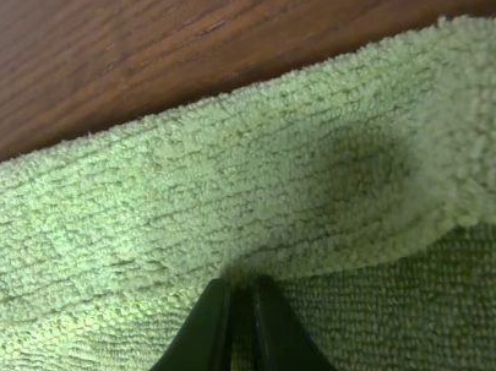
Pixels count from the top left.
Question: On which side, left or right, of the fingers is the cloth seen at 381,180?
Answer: right

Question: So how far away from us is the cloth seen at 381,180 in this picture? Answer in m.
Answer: 0.081 m

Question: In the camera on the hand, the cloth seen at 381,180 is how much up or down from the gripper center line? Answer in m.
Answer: 0.034 m up

